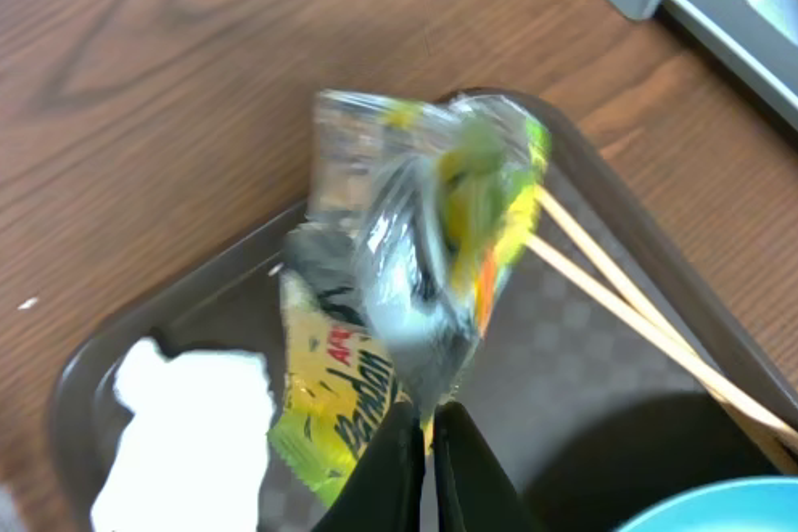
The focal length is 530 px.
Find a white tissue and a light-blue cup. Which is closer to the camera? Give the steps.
White tissue: pixel (192, 457), depth ≈ 23.3 cm
Light-blue cup: pixel (761, 505), depth ≈ 19.2 cm
Comparison: 19.2 < 23.3
Answer: light-blue cup
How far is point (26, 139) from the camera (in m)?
0.309
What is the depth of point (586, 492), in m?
0.229
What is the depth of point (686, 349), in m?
0.237
